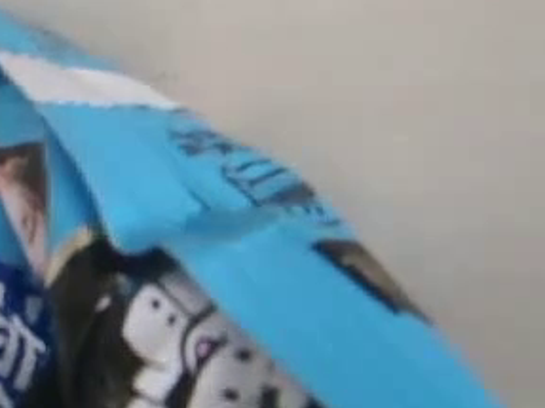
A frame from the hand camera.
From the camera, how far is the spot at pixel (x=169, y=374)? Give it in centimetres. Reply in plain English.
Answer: Seen from the camera, the spot at pixel (x=169, y=374) lies at a depth of 8.0cm.
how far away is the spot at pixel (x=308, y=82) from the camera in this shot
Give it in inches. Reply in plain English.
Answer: Seen from the camera, the spot at pixel (x=308, y=82) lies at a depth of 4.9in.
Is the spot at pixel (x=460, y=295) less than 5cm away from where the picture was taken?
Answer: no
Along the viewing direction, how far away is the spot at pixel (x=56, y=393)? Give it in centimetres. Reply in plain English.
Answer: Looking through the camera, the spot at pixel (x=56, y=393) is about 9.9cm away.
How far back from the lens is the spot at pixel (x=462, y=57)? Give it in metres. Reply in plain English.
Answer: From the lens, the spot at pixel (x=462, y=57) is about 0.109m away.
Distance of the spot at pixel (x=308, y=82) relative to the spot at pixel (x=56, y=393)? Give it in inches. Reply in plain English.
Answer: Going straight from the spot at pixel (x=56, y=393) to the spot at pixel (x=308, y=82) covers 2.0in.
